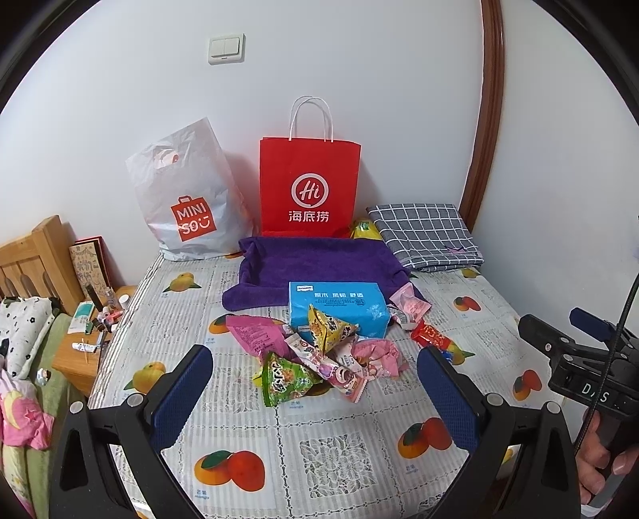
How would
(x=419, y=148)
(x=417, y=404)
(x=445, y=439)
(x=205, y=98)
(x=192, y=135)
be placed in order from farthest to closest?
1. (x=419, y=148)
2. (x=205, y=98)
3. (x=192, y=135)
4. (x=417, y=404)
5. (x=445, y=439)

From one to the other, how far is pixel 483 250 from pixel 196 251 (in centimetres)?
89.9

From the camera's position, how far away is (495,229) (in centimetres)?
65.2

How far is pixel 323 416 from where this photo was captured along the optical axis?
27.6 centimetres

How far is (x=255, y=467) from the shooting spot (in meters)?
0.211

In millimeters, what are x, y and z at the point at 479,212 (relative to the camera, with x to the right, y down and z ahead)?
(587, -231, 709)

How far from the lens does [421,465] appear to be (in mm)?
215

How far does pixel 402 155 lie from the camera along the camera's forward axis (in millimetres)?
626

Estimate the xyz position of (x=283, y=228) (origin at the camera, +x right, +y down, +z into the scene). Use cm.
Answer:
(-7.7, -11.8, 58.9)

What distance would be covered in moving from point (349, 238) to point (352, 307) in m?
0.286

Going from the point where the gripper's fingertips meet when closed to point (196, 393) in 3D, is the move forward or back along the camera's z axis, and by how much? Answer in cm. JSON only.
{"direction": "back", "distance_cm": 4.5}

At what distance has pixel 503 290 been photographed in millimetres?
640

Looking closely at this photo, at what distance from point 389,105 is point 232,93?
1.358 ft

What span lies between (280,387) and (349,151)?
0.489m

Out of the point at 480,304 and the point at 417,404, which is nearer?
the point at 417,404

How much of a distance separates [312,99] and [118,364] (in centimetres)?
69.8

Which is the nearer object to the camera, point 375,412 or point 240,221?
point 375,412

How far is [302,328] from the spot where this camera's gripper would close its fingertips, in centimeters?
23.5

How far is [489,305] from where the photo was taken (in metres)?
0.484

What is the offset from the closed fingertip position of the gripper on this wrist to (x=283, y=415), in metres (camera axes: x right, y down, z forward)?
(-0.039, 0.139, 0.141)

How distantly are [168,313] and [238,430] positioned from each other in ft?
0.862

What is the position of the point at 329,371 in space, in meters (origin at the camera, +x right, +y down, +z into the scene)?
(0.019, 0.123, 0.301)

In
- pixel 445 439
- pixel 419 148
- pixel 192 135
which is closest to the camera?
pixel 445 439

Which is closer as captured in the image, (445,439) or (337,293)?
(445,439)

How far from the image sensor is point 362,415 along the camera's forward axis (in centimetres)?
27.8

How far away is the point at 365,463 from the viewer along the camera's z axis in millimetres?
224

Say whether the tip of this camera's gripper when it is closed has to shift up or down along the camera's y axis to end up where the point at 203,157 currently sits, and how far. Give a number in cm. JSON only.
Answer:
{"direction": "up", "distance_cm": 27.0}
